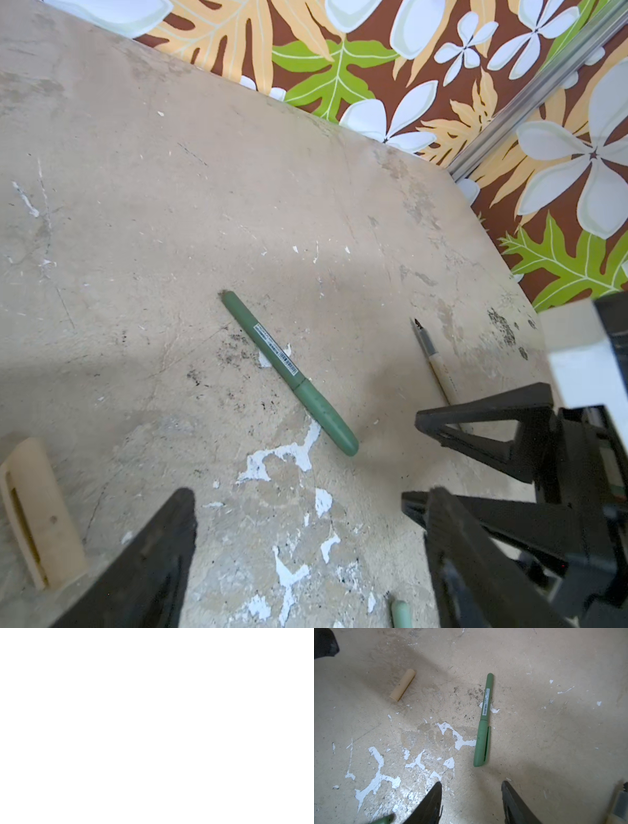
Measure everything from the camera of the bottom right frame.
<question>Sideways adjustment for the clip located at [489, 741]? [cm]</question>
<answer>right: 2.7 cm</answer>
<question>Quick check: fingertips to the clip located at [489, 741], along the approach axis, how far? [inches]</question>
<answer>2.6 in</answer>
